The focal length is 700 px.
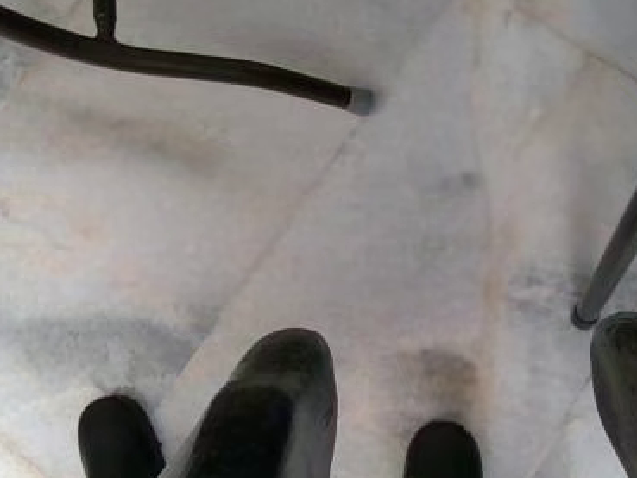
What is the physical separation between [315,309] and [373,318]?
57 mm

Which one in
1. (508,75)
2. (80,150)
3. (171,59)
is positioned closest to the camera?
(171,59)

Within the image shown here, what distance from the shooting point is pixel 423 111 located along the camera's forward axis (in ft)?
2.250

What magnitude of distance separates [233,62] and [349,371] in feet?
0.973

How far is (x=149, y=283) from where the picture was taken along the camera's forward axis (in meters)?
0.705

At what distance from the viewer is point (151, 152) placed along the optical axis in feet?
2.390

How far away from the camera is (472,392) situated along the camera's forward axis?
63.3 cm

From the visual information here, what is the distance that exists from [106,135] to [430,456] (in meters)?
0.452

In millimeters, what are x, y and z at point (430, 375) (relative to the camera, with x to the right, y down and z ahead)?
(106, 129, 642)

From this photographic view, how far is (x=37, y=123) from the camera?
758mm

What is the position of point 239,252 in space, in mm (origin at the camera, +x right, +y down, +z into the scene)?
(-75, 15, 694)

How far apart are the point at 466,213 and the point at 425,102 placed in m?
0.118

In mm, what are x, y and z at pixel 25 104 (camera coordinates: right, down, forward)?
(-299, -137, 764)

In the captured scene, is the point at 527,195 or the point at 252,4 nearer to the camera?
the point at 527,195

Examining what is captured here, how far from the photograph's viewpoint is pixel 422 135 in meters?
0.682

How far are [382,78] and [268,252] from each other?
0.677 ft

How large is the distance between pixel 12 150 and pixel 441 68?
1.458 feet

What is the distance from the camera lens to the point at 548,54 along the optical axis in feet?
2.211

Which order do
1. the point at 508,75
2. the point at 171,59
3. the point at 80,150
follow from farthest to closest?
the point at 80,150, the point at 508,75, the point at 171,59

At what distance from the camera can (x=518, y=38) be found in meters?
0.682

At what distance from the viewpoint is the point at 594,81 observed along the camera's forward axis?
0.661 meters

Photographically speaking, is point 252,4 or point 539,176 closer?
point 539,176

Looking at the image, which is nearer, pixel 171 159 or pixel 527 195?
pixel 527 195
